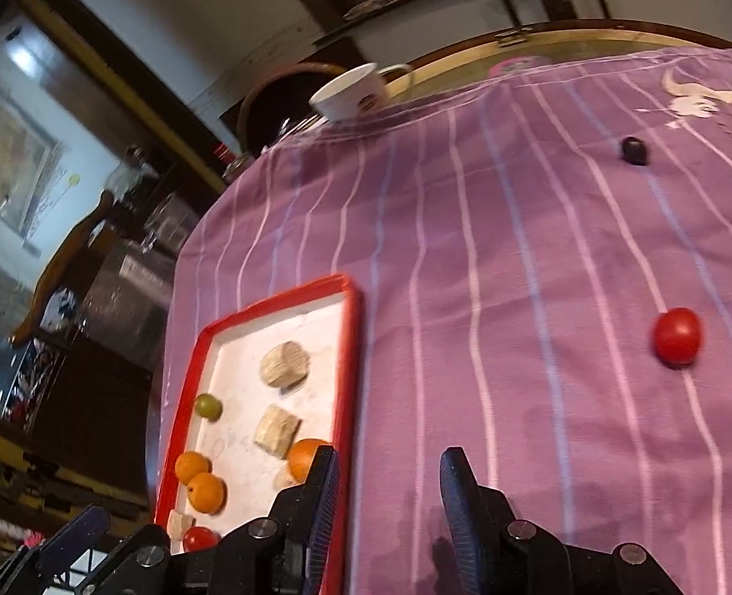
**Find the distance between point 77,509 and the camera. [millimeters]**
826 millimeters

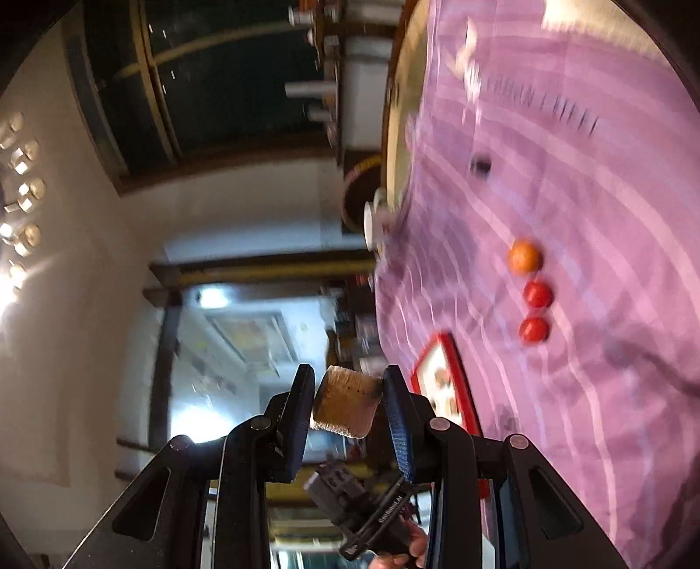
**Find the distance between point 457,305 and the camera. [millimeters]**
415 millimeters

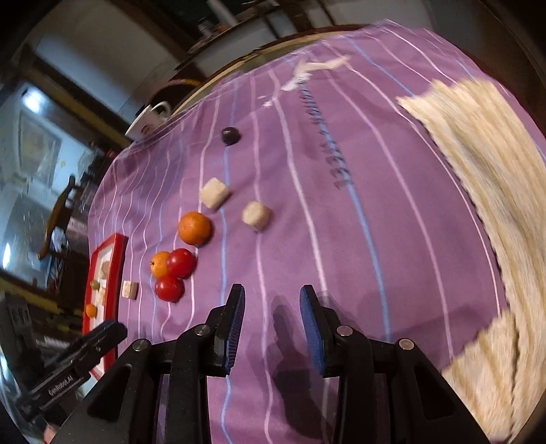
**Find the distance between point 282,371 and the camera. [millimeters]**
129 millimeters

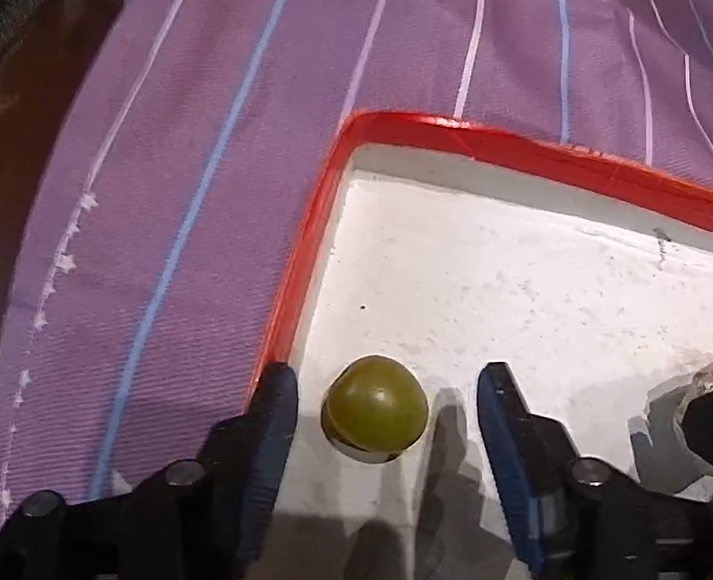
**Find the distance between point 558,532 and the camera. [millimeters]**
69 millimeters

